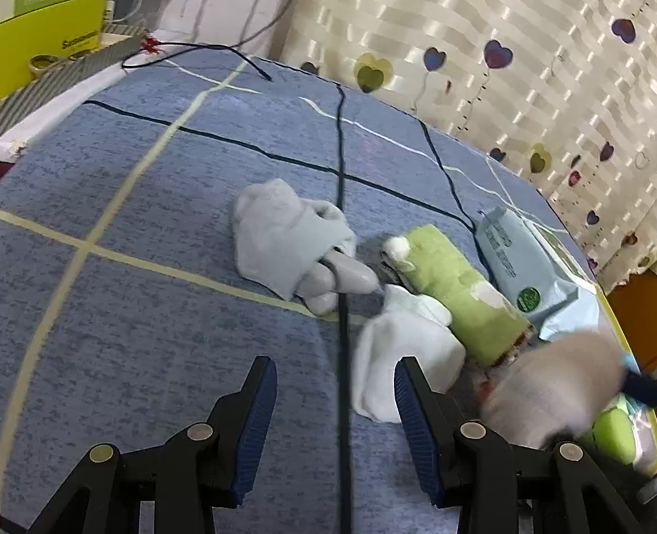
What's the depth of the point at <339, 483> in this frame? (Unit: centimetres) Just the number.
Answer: 14
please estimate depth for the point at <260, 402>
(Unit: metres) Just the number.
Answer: 0.10
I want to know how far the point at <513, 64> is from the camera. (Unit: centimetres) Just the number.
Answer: 54
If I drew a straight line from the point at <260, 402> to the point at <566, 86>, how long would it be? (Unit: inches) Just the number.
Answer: 33
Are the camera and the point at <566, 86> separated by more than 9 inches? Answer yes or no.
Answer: yes
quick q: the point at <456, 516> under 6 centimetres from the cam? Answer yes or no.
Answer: no
